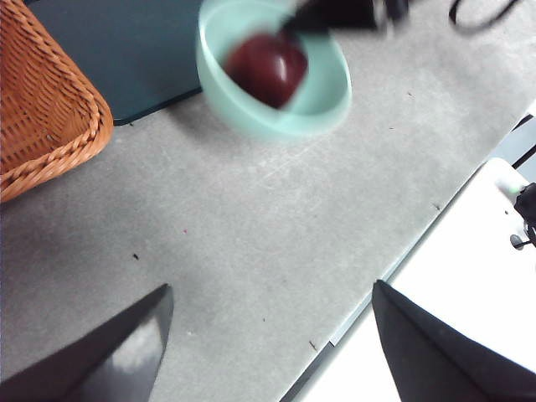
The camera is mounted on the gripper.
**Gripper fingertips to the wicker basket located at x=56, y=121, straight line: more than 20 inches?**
No

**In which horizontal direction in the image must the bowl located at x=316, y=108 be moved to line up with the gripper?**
Left

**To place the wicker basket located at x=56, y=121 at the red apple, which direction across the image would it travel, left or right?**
Right

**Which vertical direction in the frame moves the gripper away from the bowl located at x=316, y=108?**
Down

